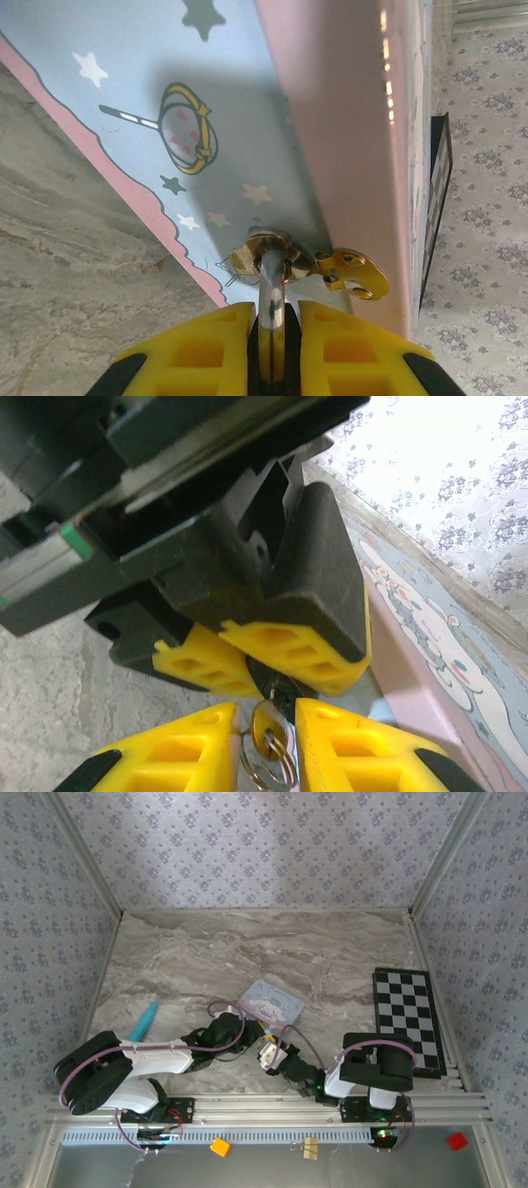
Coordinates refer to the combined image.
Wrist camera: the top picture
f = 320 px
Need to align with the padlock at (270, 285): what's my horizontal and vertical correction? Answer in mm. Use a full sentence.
In the wrist camera view, aligning the jaws with the padlock at (270, 285) takes a move of 0 mm to the right and 21 mm up.
